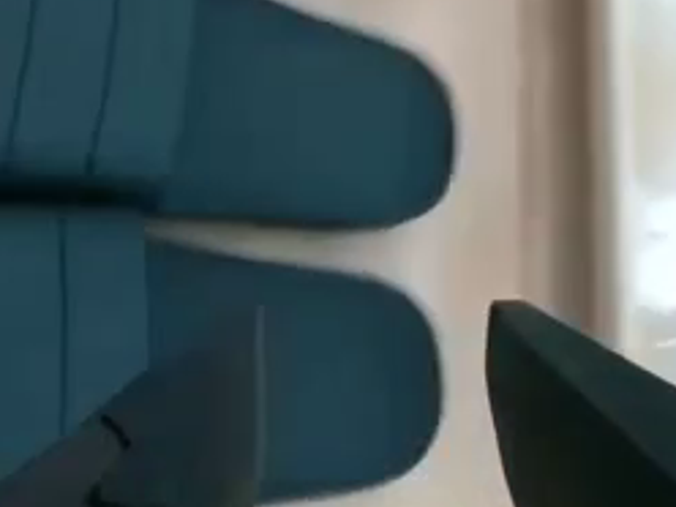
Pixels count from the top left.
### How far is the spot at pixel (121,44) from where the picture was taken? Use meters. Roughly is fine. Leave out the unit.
0.24

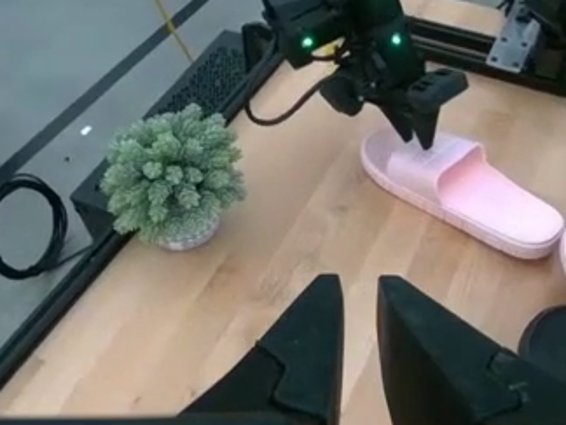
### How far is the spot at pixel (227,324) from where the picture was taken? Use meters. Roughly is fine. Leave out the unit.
0.58

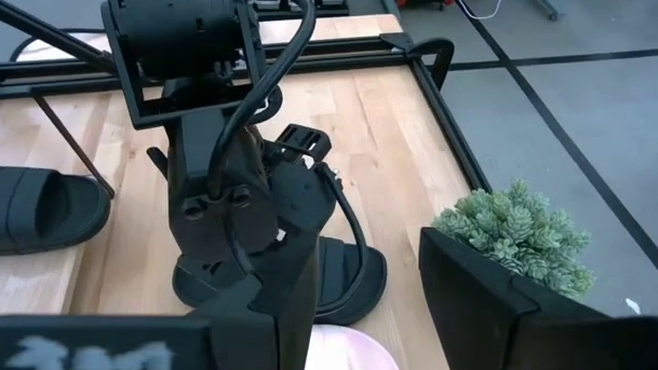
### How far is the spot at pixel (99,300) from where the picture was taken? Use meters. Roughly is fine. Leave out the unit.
0.40

